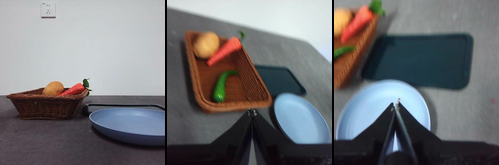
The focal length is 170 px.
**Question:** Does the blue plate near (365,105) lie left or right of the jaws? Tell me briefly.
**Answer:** Looks like left.

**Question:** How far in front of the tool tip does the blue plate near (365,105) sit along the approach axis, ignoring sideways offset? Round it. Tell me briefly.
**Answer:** Approximately 25 centimetres.

